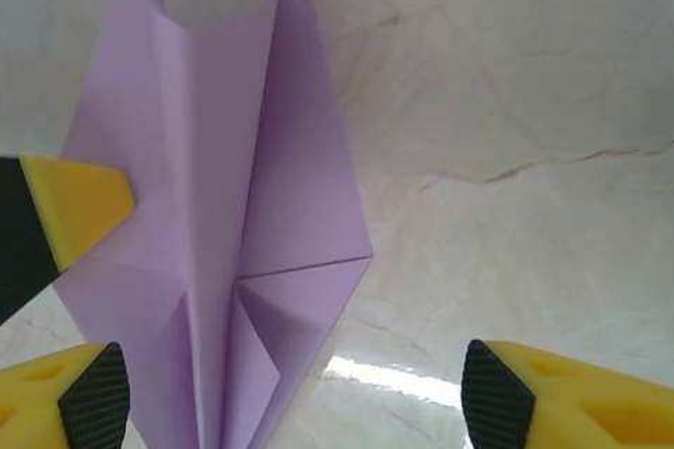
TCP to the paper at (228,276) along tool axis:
8 cm
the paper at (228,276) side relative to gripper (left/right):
left
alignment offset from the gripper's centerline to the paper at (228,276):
2 cm left; 4 cm down
